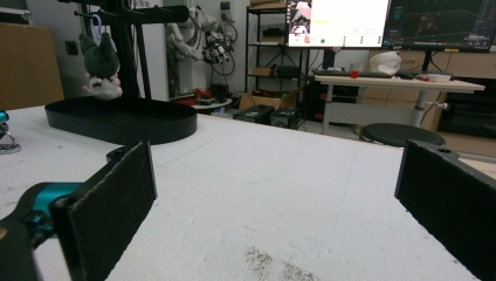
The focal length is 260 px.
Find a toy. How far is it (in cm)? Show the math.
Location: (101, 56)
Opposite edges: (85, 67), (118, 65)
Apparent size = sqrt((118 - 85)**2 + (67 - 65)**2) = 33 px
True size ~ 5.6 cm
Distance from the camera = focal length * true size / apparent size = 260 * 5.6 / 33 = 44.1 cm
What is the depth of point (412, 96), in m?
2.186
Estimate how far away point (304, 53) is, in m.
3.021
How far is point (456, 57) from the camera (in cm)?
194.1
